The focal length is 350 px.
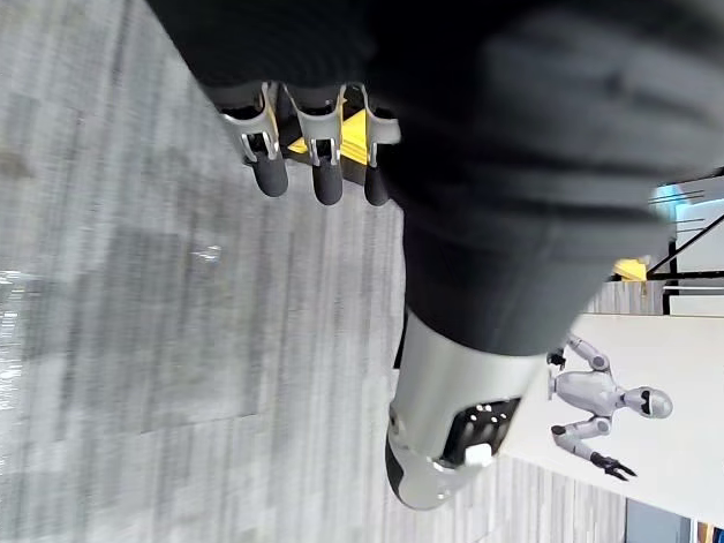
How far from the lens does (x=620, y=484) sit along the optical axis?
811 millimetres

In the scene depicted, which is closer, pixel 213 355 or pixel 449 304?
pixel 449 304

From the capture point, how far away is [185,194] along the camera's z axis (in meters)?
0.554

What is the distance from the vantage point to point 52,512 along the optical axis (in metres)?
0.420

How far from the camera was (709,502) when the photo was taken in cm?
67.9

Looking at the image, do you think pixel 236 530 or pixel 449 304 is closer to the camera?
pixel 449 304

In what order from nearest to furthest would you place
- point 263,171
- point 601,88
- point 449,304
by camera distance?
point 601,88, point 449,304, point 263,171

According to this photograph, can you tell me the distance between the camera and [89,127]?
48.3cm

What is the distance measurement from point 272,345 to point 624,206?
24.44 inches

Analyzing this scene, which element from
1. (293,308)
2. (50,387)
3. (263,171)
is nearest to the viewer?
(263,171)

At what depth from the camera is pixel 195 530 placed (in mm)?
514

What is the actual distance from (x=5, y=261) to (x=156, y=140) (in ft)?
0.803

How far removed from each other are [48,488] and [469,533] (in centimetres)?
99.2

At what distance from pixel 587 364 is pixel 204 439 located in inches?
37.10

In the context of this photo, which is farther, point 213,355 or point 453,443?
point 213,355

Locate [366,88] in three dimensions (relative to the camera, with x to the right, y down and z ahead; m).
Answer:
(0.001, -0.033, 0.064)

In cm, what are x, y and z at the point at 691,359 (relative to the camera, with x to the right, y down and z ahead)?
(74.8, 19.9, 75.3)

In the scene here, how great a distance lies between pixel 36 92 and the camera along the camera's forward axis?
1.474ft

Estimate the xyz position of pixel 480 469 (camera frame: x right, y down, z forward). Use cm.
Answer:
(3.2, 5.4, 9.1)

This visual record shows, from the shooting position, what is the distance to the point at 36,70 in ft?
1.476

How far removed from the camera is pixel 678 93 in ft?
0.148

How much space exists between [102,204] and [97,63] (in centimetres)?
19.2
